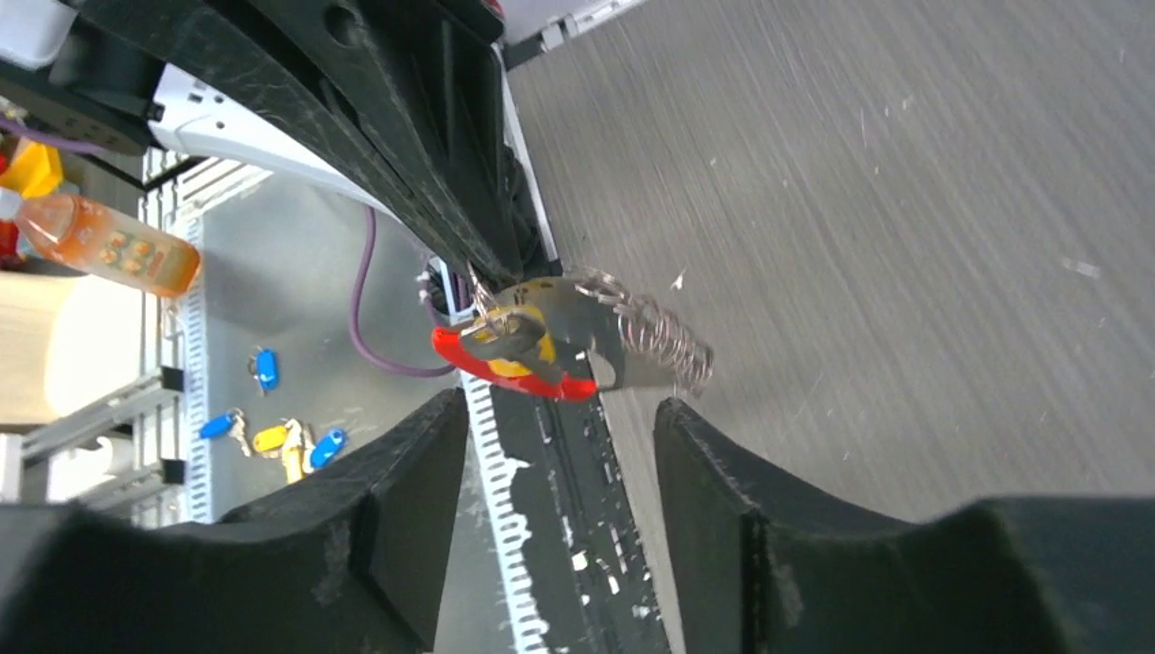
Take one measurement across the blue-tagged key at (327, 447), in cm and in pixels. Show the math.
Physical span ≈ 4.9 cm
Edge pixels: (310, 464), (344, 431)
Span in the image = √((344 − 310)² + (464 − 431)²) = 47 px
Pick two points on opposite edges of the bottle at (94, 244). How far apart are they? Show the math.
Physical span ≈ 7.6 cm
Edge pixels: (84, 271), (108, 207)
Span in the image = √((108 − 84)² + (271 − 207)²) = 68 px
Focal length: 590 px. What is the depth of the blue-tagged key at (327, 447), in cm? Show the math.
Distance from the camera = focal length × physical span / span in the image = 590 × 4.9 / 47 = 61.5 cm
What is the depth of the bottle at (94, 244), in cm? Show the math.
Distance from the camera = focal length × physical span / span in the image = 590 × 7.6 / 68 = 65.9 cm
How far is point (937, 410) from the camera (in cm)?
43.1
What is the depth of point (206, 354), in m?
0.719
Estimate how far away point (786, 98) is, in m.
0.538
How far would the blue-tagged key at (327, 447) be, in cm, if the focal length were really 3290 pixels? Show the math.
Distance from the camera = focal length × physical span / span in the image = 3290 × 4.9 / 47 = 343.0 cm
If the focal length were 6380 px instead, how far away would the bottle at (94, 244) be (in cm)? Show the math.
Distance from the camera = focal length × physical span / span in the image = 6380 × 7.6 / 68 = 713.1 cm
